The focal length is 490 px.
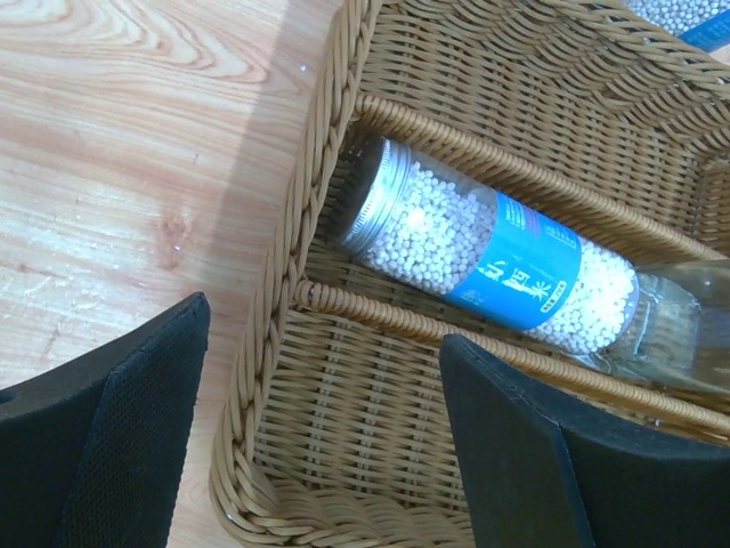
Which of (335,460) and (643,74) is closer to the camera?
(335,460)

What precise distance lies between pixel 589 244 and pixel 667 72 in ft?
0.392

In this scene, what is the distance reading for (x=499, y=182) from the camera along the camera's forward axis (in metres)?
0.253

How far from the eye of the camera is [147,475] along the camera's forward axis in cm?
9.6

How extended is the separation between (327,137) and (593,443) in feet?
0.550

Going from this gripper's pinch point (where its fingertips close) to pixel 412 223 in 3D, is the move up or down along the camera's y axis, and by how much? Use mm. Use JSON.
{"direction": "up", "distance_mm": 42}

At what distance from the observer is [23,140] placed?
219 millimetres

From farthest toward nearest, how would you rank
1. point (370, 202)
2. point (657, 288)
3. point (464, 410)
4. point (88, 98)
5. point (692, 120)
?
point (692, 120)
point (657, 288)
point (88, 98)
point (370, 202)
point (464, 410)

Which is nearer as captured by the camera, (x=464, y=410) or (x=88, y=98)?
(x=464, y=410)

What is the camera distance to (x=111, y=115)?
23.3cm

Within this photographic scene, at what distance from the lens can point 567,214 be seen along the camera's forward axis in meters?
0.272

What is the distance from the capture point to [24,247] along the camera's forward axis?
0.712 ft

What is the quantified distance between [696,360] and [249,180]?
237 millimetres

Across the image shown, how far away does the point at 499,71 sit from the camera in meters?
0.301

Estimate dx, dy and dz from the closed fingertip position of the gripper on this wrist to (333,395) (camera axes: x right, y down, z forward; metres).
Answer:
(-0.004, 0.043, 0.107)

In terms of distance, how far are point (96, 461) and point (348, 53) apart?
0.190 meters

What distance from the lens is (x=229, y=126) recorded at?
25.3cm

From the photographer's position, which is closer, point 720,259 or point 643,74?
point 720,259

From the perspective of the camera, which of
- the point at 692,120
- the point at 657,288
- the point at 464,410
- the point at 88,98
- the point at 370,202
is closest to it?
the point at 464,410

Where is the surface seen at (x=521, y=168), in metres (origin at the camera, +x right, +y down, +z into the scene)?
(0.074, -0.050, 0.239)

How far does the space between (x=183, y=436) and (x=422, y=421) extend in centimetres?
17.3

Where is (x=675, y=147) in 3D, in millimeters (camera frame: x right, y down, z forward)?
(209, -85, 347)

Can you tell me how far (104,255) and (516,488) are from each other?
21.0 cm

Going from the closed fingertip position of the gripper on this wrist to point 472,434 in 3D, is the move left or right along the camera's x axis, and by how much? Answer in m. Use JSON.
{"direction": "right", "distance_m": 0.039}

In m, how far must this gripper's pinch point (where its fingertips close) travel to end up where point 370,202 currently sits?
0.079

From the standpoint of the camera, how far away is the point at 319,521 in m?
0.210

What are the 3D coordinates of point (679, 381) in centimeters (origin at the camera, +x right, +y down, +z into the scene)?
(15.6, 5.4, 25.6)
